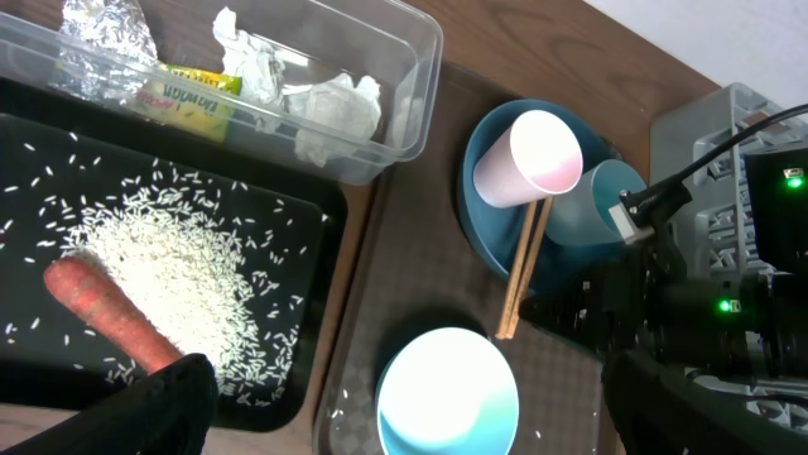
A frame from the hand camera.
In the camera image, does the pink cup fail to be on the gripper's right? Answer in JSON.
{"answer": "no"}
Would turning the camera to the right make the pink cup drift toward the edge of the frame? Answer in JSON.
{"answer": "no"}
